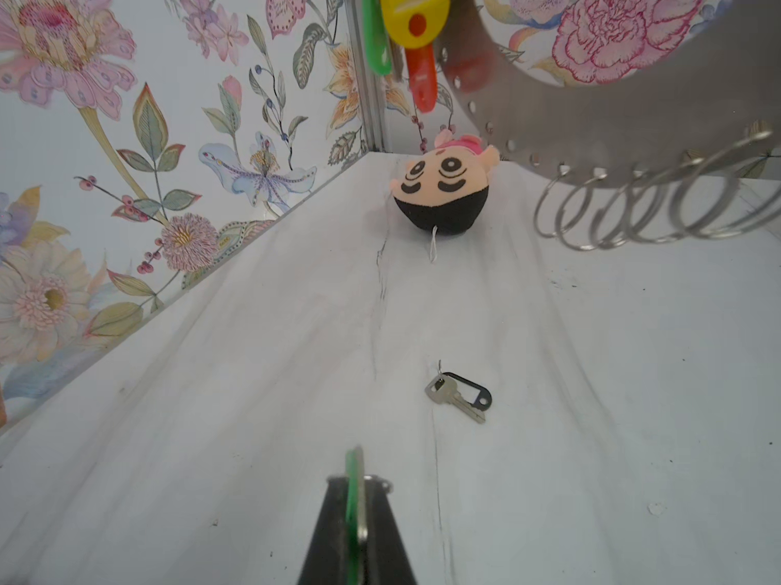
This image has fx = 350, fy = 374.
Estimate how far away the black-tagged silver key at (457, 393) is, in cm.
28.2
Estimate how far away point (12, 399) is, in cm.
41.2
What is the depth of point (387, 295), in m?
0.407
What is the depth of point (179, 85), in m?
0.480
